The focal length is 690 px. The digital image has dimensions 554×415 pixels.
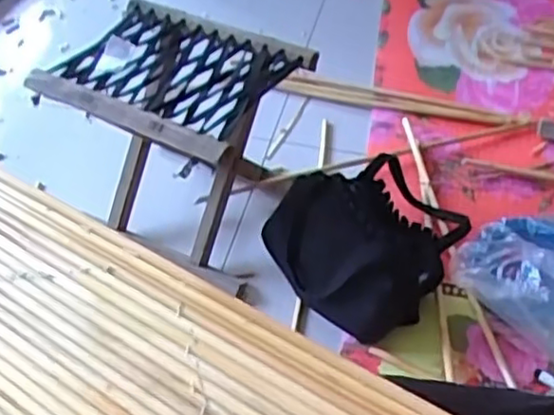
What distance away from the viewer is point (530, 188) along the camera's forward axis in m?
1.017

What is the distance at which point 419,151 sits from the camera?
40.54 inches

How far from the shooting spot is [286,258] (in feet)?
2.820

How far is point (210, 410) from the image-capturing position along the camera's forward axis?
294 mm

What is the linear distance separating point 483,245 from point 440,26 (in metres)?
0.645

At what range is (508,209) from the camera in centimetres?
101.7

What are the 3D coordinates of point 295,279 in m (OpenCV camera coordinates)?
(0.023, 0.090, 0.864)

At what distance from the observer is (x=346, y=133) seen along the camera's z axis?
1.129 meters

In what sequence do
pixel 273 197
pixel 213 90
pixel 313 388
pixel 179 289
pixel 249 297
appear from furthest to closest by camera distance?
pixel 273 197 > pixel 249 297 > pixel 213 90 > pixel 179 289 > pixel 313 388

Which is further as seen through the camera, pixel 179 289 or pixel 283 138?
pixel 283 138

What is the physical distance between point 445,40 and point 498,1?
0.185 metres

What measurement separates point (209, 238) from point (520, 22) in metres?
0.854

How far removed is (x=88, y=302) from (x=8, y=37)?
108.8 cm

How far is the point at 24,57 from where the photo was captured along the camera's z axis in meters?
1.271

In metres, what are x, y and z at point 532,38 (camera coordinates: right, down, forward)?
(0.488, -0.323, 1.319)

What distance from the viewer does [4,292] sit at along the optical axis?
354mm

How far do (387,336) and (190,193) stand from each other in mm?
329

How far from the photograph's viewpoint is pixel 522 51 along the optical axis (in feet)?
4.266

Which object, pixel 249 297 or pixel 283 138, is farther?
pixel 283 138

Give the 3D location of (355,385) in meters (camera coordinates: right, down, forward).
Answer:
(0.033, 0.074, 0.288)

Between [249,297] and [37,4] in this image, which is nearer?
[249,297]

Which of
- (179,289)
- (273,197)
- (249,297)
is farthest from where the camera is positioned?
(273,197)

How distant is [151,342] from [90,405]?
38 mm
